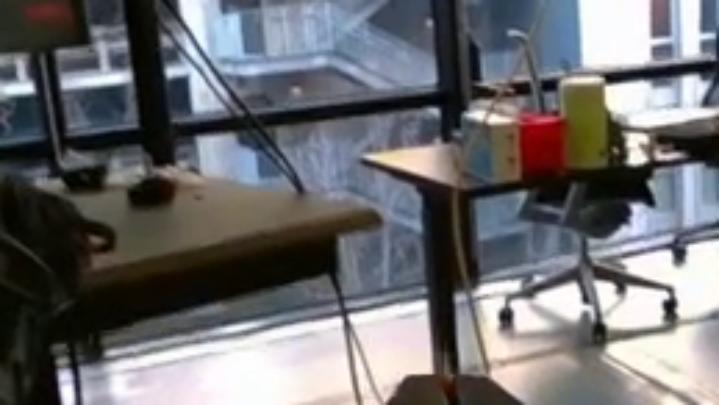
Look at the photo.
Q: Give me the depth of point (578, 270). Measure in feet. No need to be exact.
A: 11
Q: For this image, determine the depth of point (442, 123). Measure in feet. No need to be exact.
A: 12
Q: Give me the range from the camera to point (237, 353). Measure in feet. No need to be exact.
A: 11
